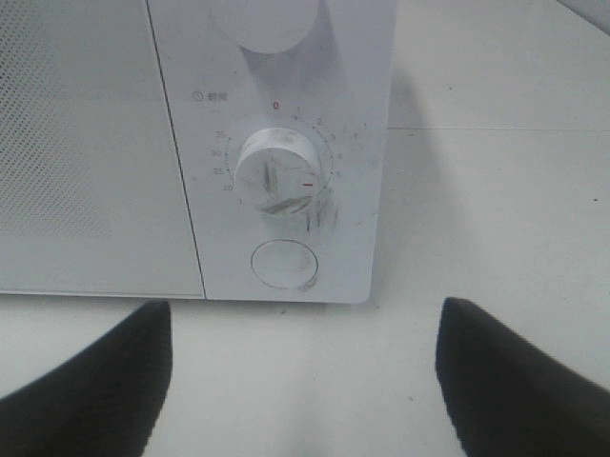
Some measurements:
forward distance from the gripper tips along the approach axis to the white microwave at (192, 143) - 0.111 m.
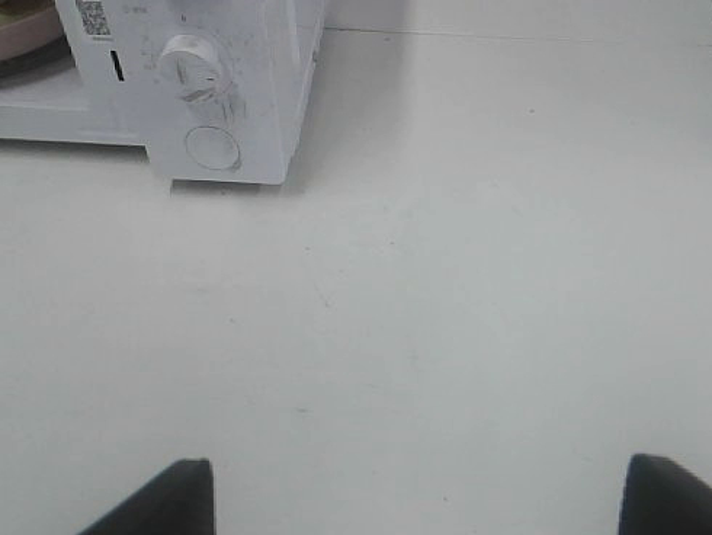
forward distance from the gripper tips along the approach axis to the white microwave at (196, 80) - 0.360 m.
